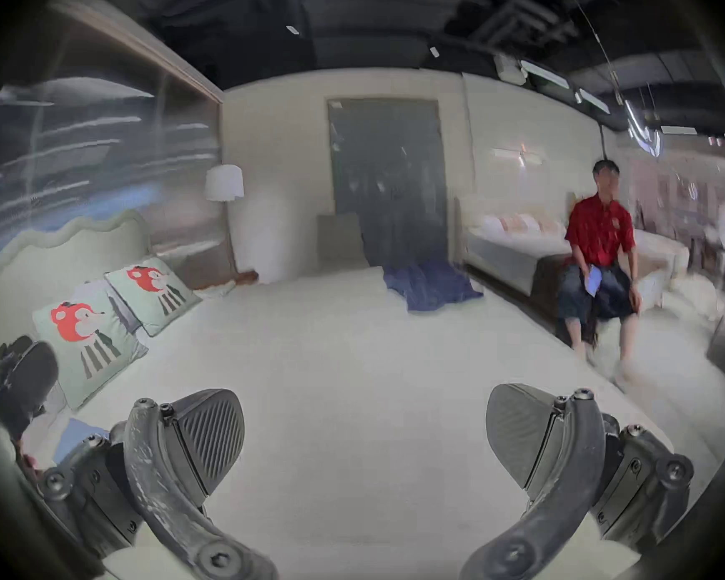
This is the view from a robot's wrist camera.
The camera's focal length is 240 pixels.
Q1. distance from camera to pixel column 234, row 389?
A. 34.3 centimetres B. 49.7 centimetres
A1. B

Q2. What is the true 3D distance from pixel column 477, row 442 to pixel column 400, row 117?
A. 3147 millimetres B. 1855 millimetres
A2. A

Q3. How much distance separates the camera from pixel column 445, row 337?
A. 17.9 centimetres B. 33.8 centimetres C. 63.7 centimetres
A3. C

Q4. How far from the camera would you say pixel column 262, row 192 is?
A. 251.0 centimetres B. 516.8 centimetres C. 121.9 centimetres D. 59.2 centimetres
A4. A

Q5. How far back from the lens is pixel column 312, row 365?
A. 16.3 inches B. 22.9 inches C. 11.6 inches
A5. B

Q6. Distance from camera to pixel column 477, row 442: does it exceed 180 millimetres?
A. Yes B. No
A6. A

